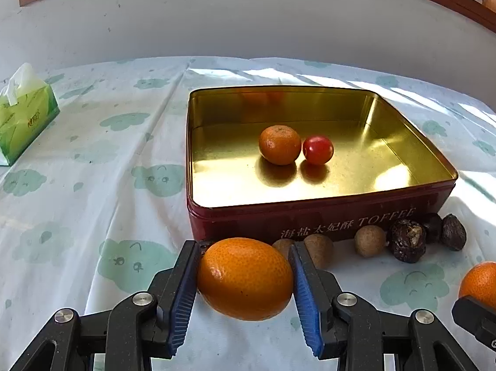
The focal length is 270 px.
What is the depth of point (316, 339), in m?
0.069
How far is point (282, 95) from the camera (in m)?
0.303
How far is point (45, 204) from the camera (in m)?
0.211
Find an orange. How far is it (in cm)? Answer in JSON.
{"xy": [244, 279], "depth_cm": 9.7}
